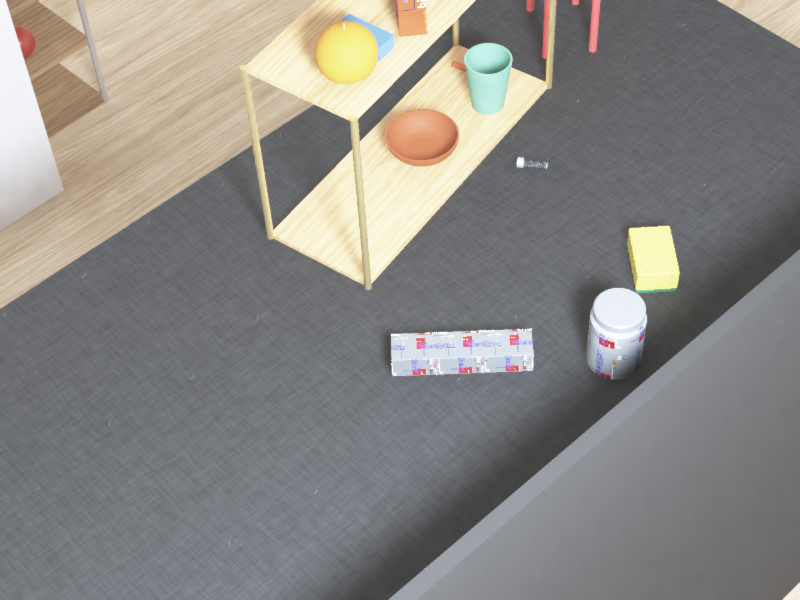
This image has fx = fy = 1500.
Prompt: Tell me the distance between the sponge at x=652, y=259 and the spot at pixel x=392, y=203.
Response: 0.39 metres

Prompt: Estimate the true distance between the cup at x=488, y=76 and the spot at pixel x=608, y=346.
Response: 0.51 metres

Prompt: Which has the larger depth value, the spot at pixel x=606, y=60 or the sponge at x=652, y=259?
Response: The spot at pixel x=606, y=60

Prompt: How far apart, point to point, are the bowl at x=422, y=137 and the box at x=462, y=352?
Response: 0.43 metres

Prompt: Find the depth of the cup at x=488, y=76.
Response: 2.22 metres

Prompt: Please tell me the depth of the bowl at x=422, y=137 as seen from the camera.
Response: 2.26 metres

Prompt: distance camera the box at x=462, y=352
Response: 1.97 metres

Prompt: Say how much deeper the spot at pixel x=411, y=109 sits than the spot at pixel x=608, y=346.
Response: 0.39 metres

